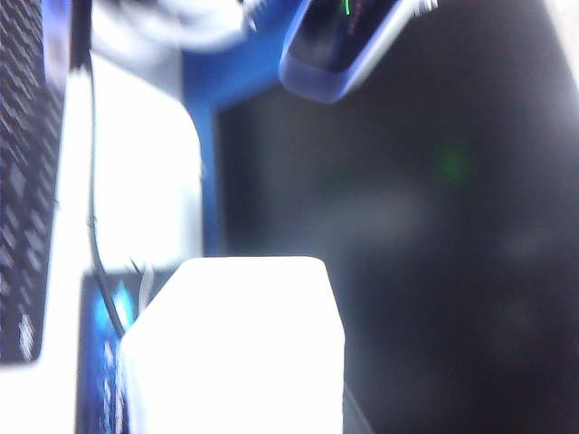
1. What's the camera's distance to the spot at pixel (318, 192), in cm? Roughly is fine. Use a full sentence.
The z-distance from the camera to the spot at pixel (318, 192) is 41 cm.
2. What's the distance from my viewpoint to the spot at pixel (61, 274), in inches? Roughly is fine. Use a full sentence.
The depth of the spot at pixel (61, 274) is 17 in.
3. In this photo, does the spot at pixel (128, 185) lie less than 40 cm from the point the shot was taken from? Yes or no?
no
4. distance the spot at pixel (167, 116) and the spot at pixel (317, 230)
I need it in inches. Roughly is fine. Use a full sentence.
The spot at pixel (167, 116) and the spot at pixel (317, 230) are 14 in apart.
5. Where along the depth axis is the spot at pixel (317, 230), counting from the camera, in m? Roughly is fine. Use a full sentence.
From the lens, the spot at pixel (317, 230) is about 0.40 m away.
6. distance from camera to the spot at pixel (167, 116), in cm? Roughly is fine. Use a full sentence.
The range from the camera to the spot at pixel (167, 116) is 64 cm.
